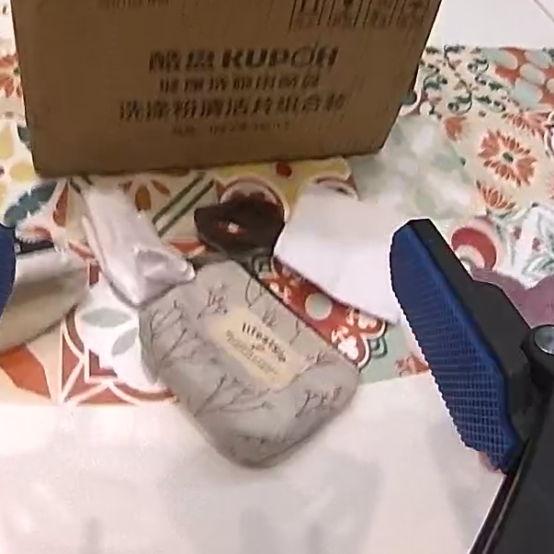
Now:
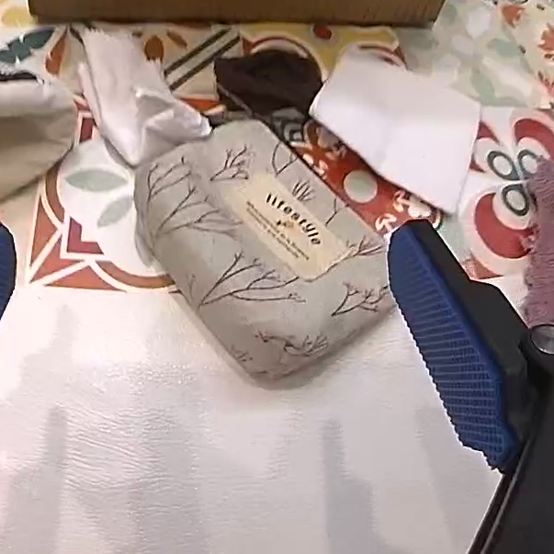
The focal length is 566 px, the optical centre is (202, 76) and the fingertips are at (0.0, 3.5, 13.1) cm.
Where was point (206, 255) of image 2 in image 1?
[199, 380]
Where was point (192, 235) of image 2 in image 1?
[187, 366]
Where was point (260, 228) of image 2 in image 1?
[238, 353]
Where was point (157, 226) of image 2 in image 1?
[159, 358]
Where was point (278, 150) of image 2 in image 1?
[250, 284]
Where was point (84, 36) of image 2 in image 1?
[83, 191]
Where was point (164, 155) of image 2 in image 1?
[160, 300]
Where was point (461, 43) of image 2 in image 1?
[406, 164]
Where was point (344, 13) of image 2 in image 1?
[303, 151]
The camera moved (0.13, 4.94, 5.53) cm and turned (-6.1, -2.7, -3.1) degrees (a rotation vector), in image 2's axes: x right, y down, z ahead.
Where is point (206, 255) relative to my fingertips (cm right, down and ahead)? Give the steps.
Same point in image 1: (199, 380)
Lens distortion: too large to triangulate
Estimated depth ≈ 17.4 cm
Right of the camera ≈ 0.1 cm
Down from the camera ≈ 5.7 cm
From the fingertips = (right, down, depth) - fingertips = (0.1, 5.7, 17.4) - (0.0, 3.5, 13.1) = (0.1, 2.2, 4.3) cm
Would the fingertips close on that exact spot? no
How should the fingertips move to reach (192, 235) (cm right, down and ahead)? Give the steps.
Same point in image 1: (187, 366)
Lens distortion: too large to triangulate
Estimated depth ≈ 17.9 cm
Right of the camera ≈ -0.3 cm
Down from the camera ≈ 5.2 cm
From the fingertips = (right, down, depth) - fingertips = (-0.3, 5.2, 17.9) - (0.0, 3.5, 13.1) = (-0.3, 1.7, 4.8) cm
Would the fingertips close on that exact spot? no
